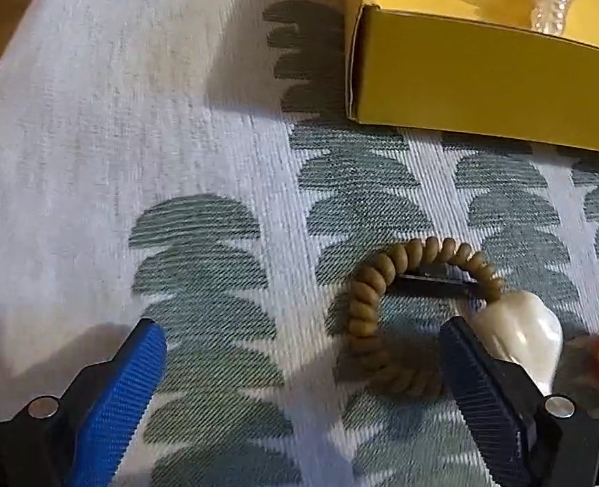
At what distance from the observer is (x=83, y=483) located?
6.3 centimetres

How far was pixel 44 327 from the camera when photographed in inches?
5.23

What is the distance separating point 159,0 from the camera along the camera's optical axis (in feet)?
0.582

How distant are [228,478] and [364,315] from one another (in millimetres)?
67

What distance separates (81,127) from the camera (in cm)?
15.8

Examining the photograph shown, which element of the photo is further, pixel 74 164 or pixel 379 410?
pixel 74 164

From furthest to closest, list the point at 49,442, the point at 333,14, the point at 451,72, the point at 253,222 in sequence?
1. the point at 333,14
2. the point at 253,222
3. the point at 451,72
4. the point at 49,442

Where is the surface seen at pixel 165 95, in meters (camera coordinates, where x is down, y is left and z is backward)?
(-0.059, 0.054, -0.158)

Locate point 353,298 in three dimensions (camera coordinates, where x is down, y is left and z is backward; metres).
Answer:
(0.018, -0.018, -0.138)

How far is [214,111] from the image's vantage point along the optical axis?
0.155 metres

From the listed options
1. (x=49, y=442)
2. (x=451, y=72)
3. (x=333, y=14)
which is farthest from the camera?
(x=333, y=14)

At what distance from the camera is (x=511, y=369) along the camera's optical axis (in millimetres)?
86

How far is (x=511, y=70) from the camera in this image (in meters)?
0.118

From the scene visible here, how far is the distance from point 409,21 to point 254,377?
0.118m

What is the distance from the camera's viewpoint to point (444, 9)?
0.585 feet

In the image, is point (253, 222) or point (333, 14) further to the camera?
point (333, 14)

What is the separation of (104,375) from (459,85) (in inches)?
5.33

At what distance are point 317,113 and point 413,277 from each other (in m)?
0.072

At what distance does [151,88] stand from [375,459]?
0.537 ft

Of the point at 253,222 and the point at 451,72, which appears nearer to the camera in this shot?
the point at 451,72

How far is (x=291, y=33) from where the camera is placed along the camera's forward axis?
0.556ft

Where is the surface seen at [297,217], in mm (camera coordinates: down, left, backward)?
(-9, 1, -145)

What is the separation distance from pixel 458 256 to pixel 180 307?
3.70 inches
